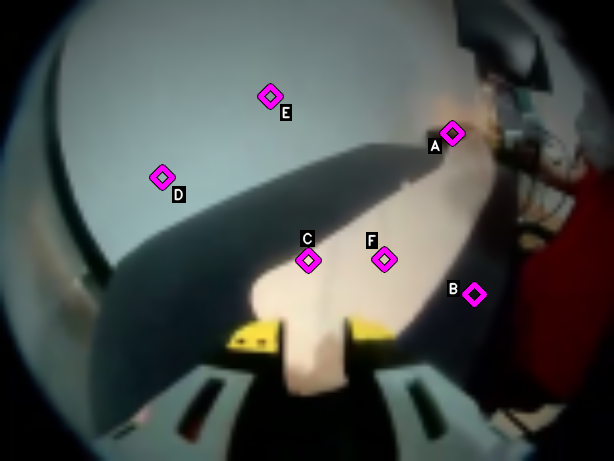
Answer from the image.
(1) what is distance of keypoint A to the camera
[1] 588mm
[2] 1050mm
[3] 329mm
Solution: 2
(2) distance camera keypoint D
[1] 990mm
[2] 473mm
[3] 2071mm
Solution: 2
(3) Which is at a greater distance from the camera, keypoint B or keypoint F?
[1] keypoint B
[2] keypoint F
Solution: 2
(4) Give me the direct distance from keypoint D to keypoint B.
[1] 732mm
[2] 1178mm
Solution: 1
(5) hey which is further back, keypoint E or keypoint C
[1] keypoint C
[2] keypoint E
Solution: 2
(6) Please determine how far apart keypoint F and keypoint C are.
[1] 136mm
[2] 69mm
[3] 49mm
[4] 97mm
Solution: 4
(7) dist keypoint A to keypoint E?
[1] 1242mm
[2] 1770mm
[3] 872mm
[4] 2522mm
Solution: 1
